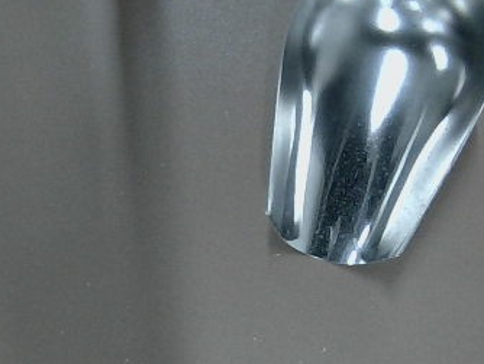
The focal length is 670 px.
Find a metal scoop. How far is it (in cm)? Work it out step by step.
Pixel: (391, 52)
Edges: (283, 56), (478, 117)
Size in the image = √((478 − 283)² + (117 − 56)²) = 204 px
Physical size ≈ 9.5 cm
Depth = focal length × physical size / size in the image = 670 × 9.5 / 204 = 31.2 cm
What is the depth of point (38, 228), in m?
0.343
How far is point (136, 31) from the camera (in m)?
0.341
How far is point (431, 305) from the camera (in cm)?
34.0
